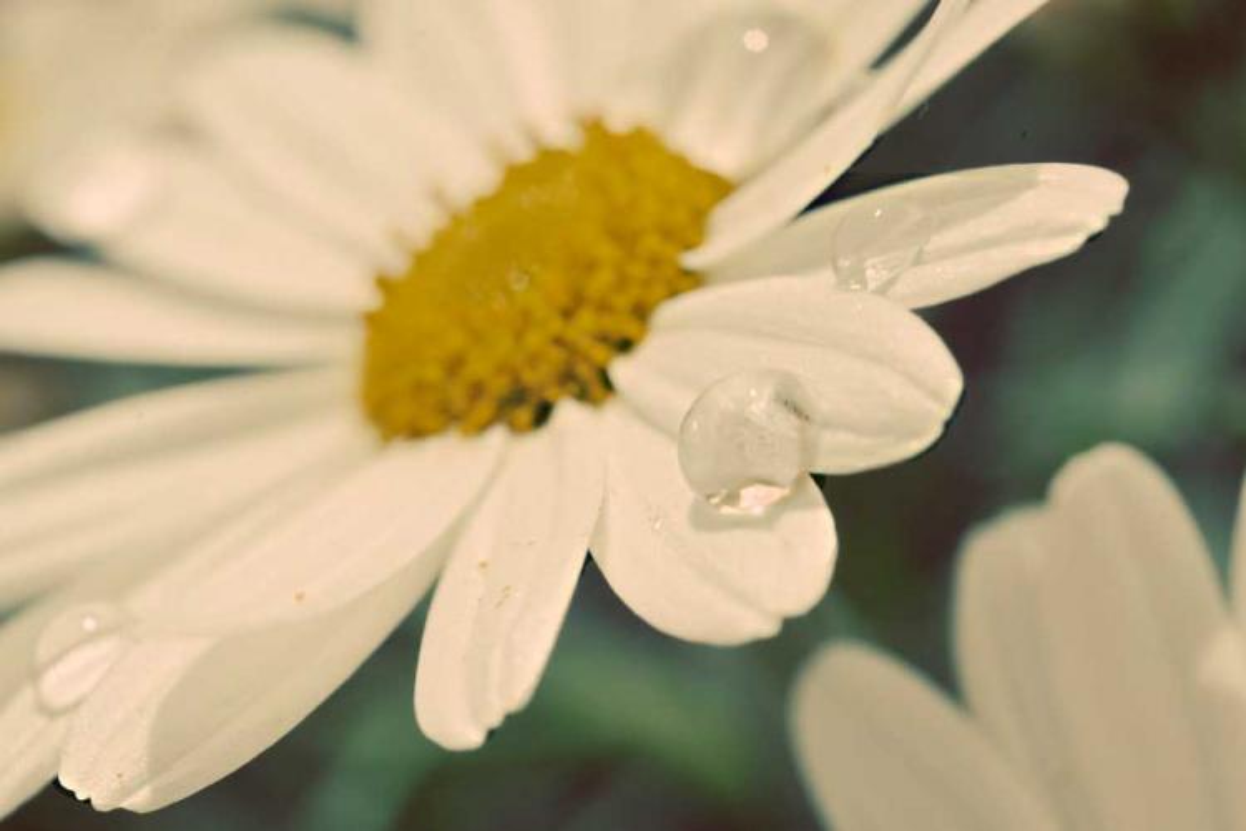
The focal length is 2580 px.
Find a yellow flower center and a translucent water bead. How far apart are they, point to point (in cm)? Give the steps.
Yellow flower center: at (535, 286), depth ≈ 9.0 cm
Translucent water bead: at (748, 441), depth ≈ 7.0 cm
Gap in the image plane ≈ 0.8 cm
Depth gap = 9.0 - 7.0 = 2.0 cm
Total distance = √(gap in the image plane² + depth gap²) = √(0.8² + 2.0²) = 2.2 cm
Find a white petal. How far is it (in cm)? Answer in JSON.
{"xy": [956, 228], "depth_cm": 7.3}
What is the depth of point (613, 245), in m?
0.088
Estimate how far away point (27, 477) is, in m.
0.096
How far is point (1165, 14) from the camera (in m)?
0.091
